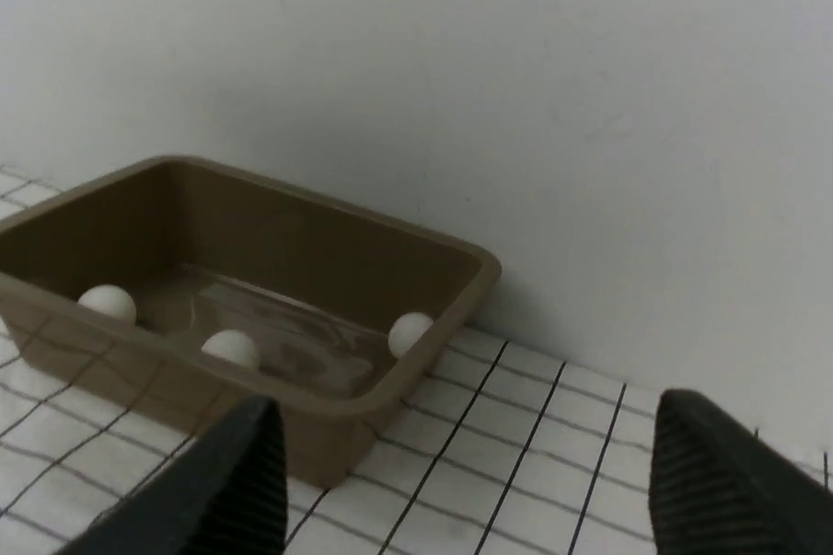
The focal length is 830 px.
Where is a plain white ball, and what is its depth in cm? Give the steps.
Pixel: (109, 294)
Endpoints: (87, 291), (136, 310)
Size in pixels = sqrt((136 - 87)^2 + (310 - 291)^2) = 53 px
True size: about 3.5 cm
Depth = focal length * true size / size in pixels = 830 * 3.5 / 53 = 54.8 cm
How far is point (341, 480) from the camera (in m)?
0.501
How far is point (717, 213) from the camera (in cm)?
56.5
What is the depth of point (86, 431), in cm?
51.8
